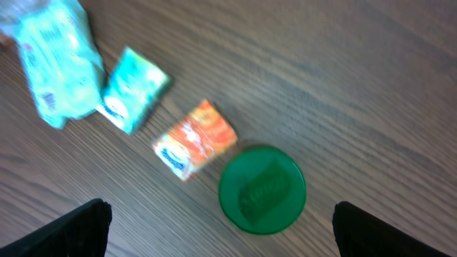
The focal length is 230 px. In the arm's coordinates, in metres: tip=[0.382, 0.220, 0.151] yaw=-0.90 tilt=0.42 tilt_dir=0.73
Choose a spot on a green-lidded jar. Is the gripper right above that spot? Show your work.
Green-lidded jar: at (262, 185)
Going straight down, the gripper lands at: (229, 173)
Offset right in the image ~ 0.024 m
Offset up in the image ~ -0.007 m
Image right, in the arm's axes = (cos(yaw), sin(yaw)) = (cos(-0.90), sin(-0.90)) = (0.622, -0.783)
Image up, in the arm's axes = (-sin(yaw), cos(yaw)) = (0.783, 0.622)
Move = offset right * image right + offset up * image up = 0.024 * (0.622, -0.783) + (-0.007) * (0.783, 0.622) = (0.009, -0.023) m
New position = tip + move = (0.382, 0.220) + (0.009, -0.023) = (0.391, 0.197) m
Distance to move = sqrt(0.009**2 + (-0.023)**2) = 0.025 m
Lined up (within 0.02 m)? 0.025 >= 0.02, so no
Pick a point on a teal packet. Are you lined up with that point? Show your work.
Teal packet: at (138, 82)
Going straight down, the gripper lands at: (229, 173)
Offset right in the image ~ -0.092 m
Offset up in the image ~ 0.078 m
Image right, in the arm's axes = (cos(yaw), sin(yaw)) = (cos(-0.90), sin(-0.90)) = (0.622, -0.783)
Image up, in the arm's axes = (-sin(yaw), cos(yaw)) = (0.783, 0.622)
Move = offset right * image right + offset up * image up = -0.092 * (0.622, -0.783) + 0.078 * (0.783, 0.622) = (0.004, 0.121) m
New position = tip + move = (0.382, 0.220) + (0.004, 0.121) = (0.386, 0.341) m
Distance to move = sqrt(0.004**2 + 0.121**2) = 0.121 m
Lined up (within 0.02 m)? 0.121 >= 0.02, so no
